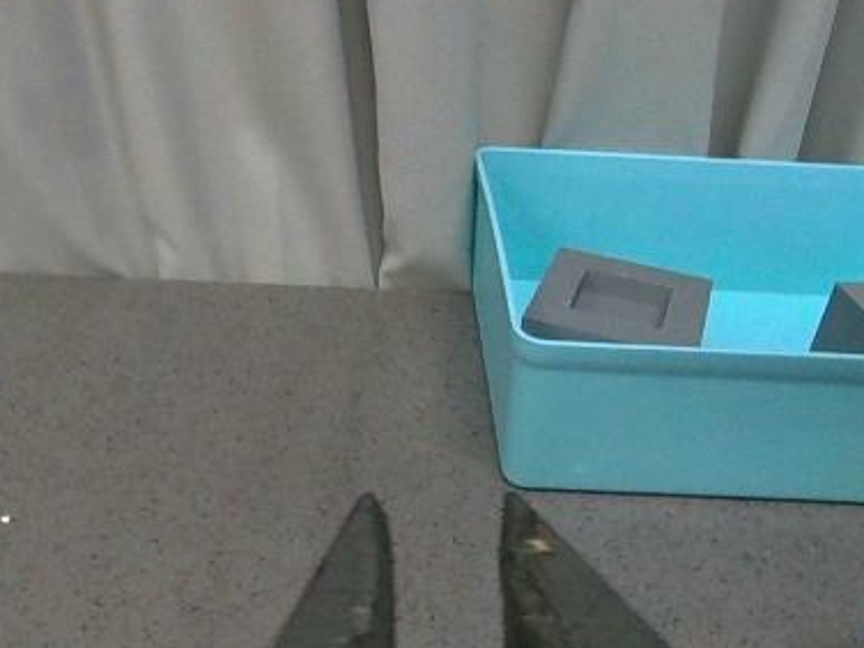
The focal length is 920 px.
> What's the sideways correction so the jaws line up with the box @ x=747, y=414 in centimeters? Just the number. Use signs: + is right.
19.0
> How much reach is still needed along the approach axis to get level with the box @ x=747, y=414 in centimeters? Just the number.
29.3
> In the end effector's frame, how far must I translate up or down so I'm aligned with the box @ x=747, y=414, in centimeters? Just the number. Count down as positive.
18.2
